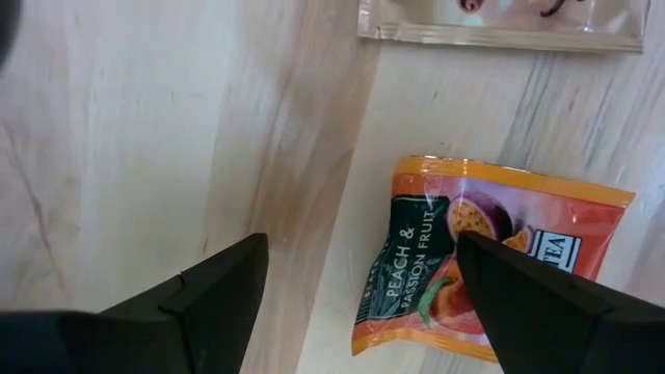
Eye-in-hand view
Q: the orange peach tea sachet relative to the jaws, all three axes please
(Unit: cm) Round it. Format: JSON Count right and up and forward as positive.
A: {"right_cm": 5, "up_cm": 1, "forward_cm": -1}
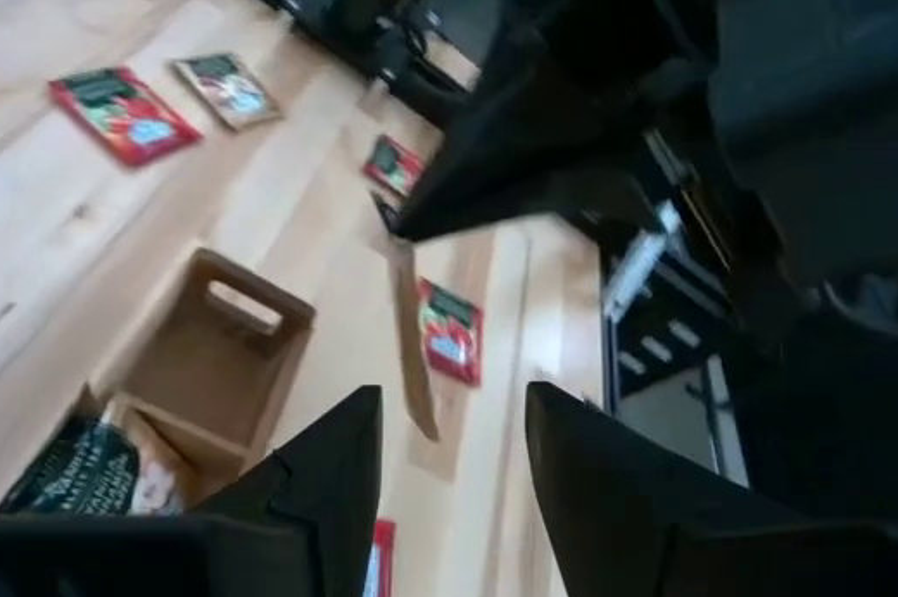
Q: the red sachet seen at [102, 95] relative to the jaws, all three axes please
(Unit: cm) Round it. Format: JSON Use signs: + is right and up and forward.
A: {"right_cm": -21, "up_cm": 7, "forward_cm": 30}
